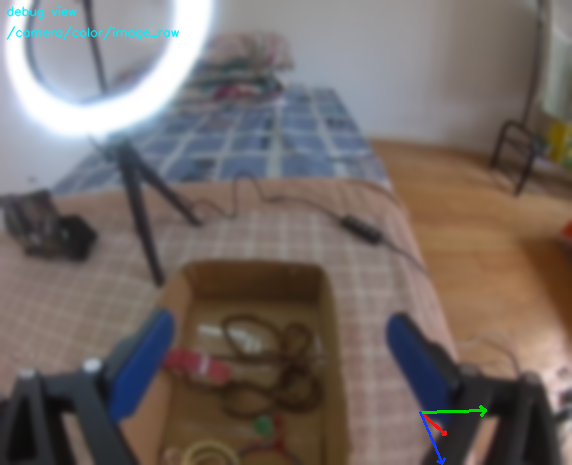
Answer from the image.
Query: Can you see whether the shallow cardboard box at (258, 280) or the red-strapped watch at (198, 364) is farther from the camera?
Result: Farther: the shallow cardboard box
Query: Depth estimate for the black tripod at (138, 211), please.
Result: Around 30.7cm.
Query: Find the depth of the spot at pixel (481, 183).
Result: The camera is 119.0cm from the spot at pixel (481, 183).
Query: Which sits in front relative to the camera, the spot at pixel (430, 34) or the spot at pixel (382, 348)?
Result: Going with the spot at pixel (382, 348).
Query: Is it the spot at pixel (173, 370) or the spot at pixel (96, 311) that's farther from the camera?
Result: The spot at pixel (96, 311), I'd say.
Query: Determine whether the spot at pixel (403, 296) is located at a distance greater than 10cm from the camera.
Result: yes
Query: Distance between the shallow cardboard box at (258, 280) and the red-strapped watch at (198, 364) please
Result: roughly 12.1cm
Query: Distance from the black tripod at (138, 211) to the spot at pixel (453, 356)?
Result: I'd say 44.8cm.
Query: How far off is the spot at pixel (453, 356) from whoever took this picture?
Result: Around 26.1cm.
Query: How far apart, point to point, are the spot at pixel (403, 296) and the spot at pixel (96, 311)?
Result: Close to 41.9cm.
